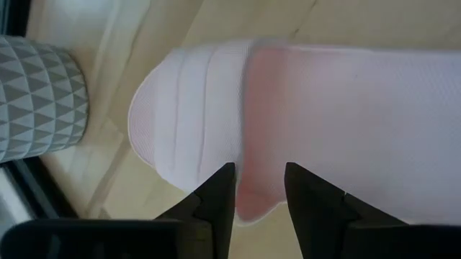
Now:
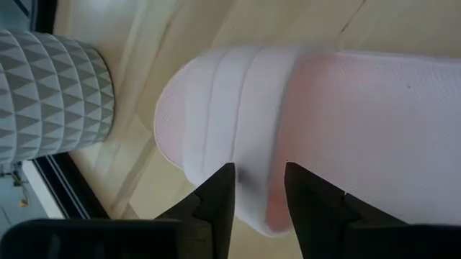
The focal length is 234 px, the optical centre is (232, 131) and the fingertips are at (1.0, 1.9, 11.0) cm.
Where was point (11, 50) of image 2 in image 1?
out of view
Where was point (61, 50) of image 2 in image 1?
[32, 53]
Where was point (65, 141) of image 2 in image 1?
[35, 144]
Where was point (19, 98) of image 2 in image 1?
out of view
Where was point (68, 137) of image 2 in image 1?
[38, 140]
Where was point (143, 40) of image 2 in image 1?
[116, 43]
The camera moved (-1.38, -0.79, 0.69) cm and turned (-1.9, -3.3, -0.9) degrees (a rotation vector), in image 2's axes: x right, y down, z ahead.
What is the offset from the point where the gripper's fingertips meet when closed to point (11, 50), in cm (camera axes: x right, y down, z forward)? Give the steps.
Match in image 1: out of view, so can't triangulate
Depth ≈ 19.4 cm
Right of the camera ≈ -18.6 cm
Down from the camera ≈ -6.8 cm
Offset = (right, down, depth) - fingertips = (-18.6, -6.8, 19.4) - (1.0, 1.9, 11.0) = (-19.6, -8.7, 8.4) cm
Between the fingers? no
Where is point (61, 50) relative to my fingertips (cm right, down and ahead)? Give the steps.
Match in image 1: (32, 53)
Lens distortion: small
With the camera's turn undone = (32, 53) rotated by (1.9, 3.3, 0.9) degrees = (53, 45)
Parallax in x = 53 - 61 = -8 px, too small to triangulate
Depth ≈ 22.7 cm
Right of the camera ≈ -16.8 cm
Down from the camera ≈ -8.0 cm
Offset = (right, down, depth) - fingertips = (-16.8, -8.0, 22.7) - (1.0, 1.9, 11.0) = (-17.8, -9.9, 11.7) cm
Between the fingers? no
